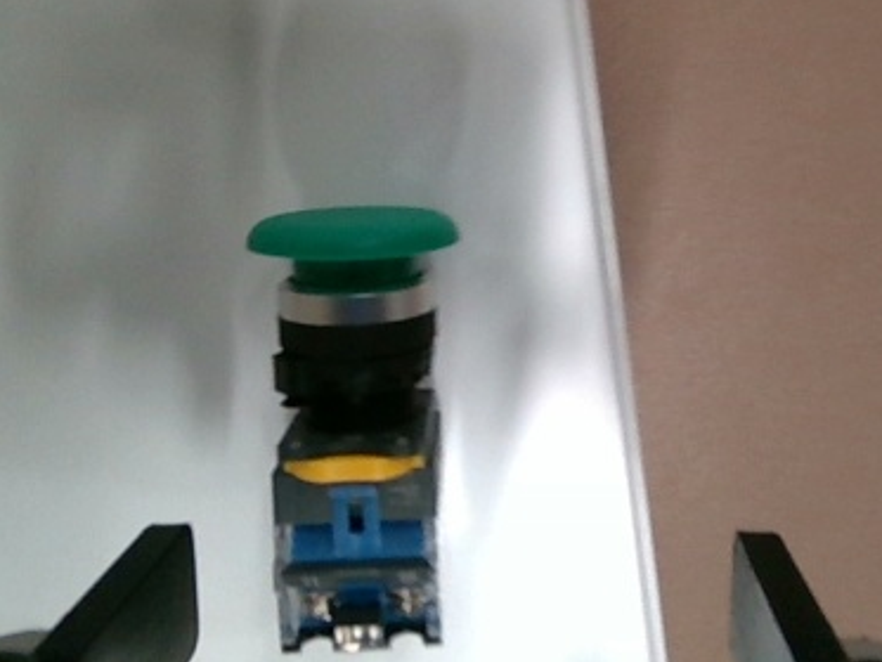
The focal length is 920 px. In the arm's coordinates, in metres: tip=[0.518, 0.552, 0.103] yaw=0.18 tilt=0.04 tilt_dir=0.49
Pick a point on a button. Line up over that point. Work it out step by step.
Button: pixel (353, 431)
Going straight down, the gripper lands at: (476, 469)
Error right in the image: about -0.022 m
Error up in the image: about 0.021 m
Image right, in the arm's axes = (cos(yaw), sin(yaw)) = (cos(0.18), sin(0.18)) = (0.984, 0.179)
Image up, in the arm's axes = (-sin(yaw), cos(yaw)) = (-0.179, 0.984)
Move = error right * image right + error up * image up = -0.022 * (0.984, 0.179) + 0.021 * (-0.179, 0.984) = (-0.025, 0.017) m
Target = tip + move = (0.518, 0.552) + (-0.025, 0.017) = (0.493, 0.569) m
Distance to move = sqrt((-0.025)^2 + 0.017^2) = 0.030 m
Lined up already (within 0.02 m)? 0.030 >= 0.02, so no
